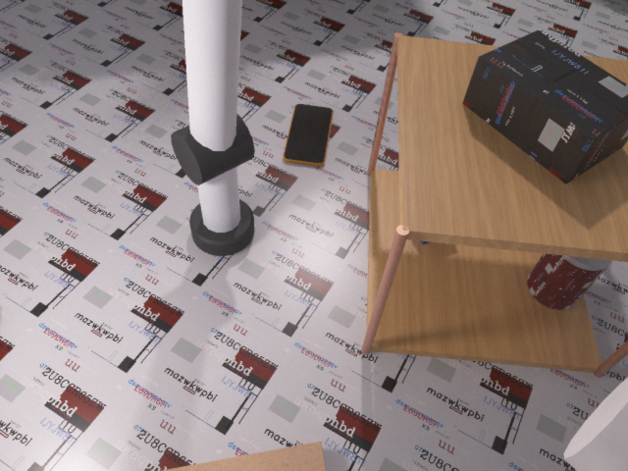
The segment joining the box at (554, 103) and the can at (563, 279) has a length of 267mm.
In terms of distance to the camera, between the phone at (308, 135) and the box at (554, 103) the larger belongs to the phone.
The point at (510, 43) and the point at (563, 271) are 299mm apart.
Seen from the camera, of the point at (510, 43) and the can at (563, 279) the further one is the can at (563, 279).
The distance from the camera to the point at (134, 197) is 862mm.
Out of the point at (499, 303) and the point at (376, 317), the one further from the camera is the point at (499, 303).
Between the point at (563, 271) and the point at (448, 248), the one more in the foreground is the point at (563, 271).
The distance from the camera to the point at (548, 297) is 748mm.
